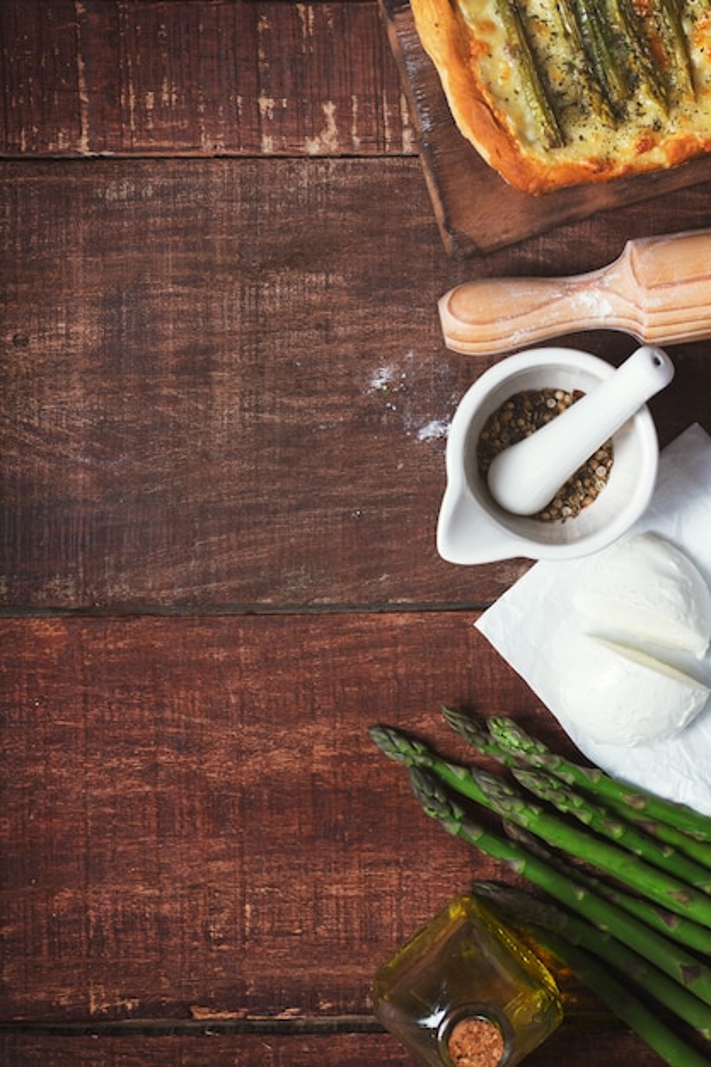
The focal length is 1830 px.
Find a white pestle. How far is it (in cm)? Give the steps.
Position in the image: (575, 433)
Edges: (497, 501), (667, 355)
Size in pixels = √((667 − 497)² + (501 − 355)²) = 224 px
True size ≈ 9.0 cm
Distance from the camera = focal length × true size / size in pixels = 1830 × 9.0 / 224 = 73.5 cm
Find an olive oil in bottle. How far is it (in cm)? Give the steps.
Position in the image: (468, 992)
Edges: (381, 968), (561, 1016)
Size in pixels = √((561 − 381)² + (1016 − 968)²) = 186 px
True size ≈ 8.0 cm
Distance from the camera = focal length × true size / size in pixels = 1830 × 8.0 / 186 = 78.7 cm
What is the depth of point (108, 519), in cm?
81.2
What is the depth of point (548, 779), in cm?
80.0
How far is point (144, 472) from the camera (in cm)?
81.1
